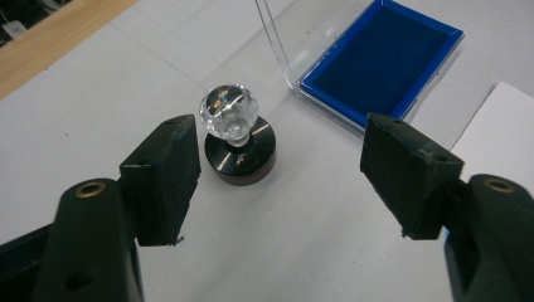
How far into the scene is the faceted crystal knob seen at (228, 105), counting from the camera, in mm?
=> 155 millimeters
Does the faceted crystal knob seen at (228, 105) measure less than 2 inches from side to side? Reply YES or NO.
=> YES
